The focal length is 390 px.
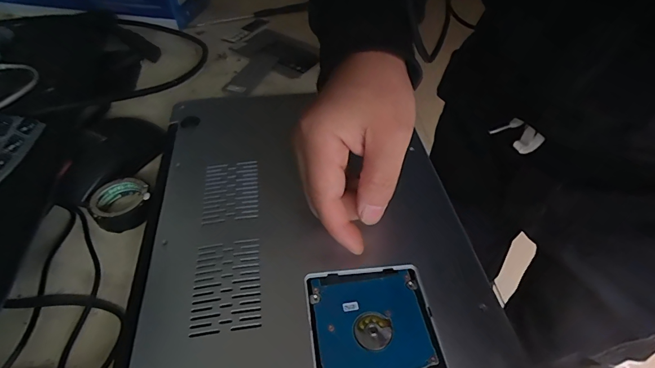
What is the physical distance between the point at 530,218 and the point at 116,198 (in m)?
0.41

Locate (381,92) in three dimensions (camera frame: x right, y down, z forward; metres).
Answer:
(0.032, -0.054, 0.226)

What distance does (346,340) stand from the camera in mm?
223

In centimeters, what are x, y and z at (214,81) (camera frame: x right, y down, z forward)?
(-12.8, -11.6, 43.6)

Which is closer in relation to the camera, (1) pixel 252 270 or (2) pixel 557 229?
(1) pixel 252 270

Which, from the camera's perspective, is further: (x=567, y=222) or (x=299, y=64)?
(x=299, y=64)

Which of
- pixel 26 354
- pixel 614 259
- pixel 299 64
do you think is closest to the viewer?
pixel 26 354

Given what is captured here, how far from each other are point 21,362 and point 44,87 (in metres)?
0.23

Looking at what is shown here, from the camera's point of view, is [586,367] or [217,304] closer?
[217,304]

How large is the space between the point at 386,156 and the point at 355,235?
52mm

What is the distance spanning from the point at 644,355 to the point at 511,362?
35.9 cm

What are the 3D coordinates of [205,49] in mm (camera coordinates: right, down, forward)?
(-150, -166, 475)

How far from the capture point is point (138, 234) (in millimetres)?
299

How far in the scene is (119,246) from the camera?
0.29 meters

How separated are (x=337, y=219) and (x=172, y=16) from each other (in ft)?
1.35

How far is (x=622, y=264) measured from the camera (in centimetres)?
37.7

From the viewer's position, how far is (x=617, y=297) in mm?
403

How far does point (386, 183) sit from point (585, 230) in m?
0.28

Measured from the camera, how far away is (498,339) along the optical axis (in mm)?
224

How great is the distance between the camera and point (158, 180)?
0.31 m

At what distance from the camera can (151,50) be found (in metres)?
0.46

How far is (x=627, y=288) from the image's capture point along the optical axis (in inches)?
15.28

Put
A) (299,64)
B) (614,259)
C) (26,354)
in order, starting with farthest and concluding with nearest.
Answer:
(299,64)
(614,259)
(26,354)
